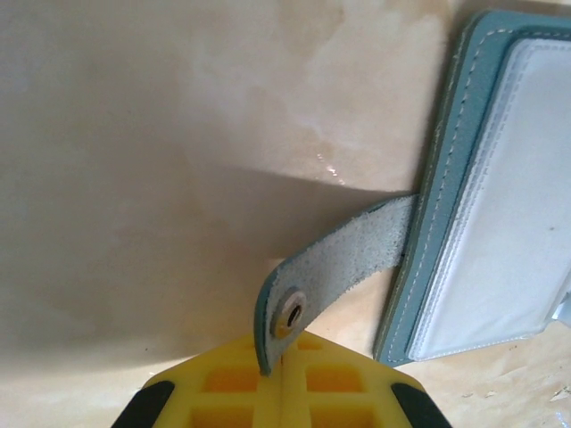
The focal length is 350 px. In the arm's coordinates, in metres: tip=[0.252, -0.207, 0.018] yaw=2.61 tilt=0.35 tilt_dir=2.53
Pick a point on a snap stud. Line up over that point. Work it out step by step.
Snap stud: pixel (292, 313)
Spot straight below the gripper: (276, 330)
Gap right in the picture ~ -0.001 m
Gap up in the picture ~ 0.020 m
Picture right, in the arm's axes = (cos(yaw), sin(yaw)) = (cos(2.61), sin(2.61)) = (-0.862, 0.507)
Picture up, in the arm's axes = (-sin(yaw), cos(yaw)) = (-0.507, -0.862)
Move = gap right * picture right + gap up * picture up = -0.001 * (-0.862, 0.507) + 0.020 * (-0.507, -0.862) = (-0.009, -0.018) m
Goal = tip + move = (0.252, -0.207) + (-0.009, -0.018) = (0.243, -0.225) m
Distance to move = sqrt((-0.009)**2 + (-0.018)**2) = 0.02012 m
Lined up already (within 0.02 m)? 0.02012 >= 0.02, so no
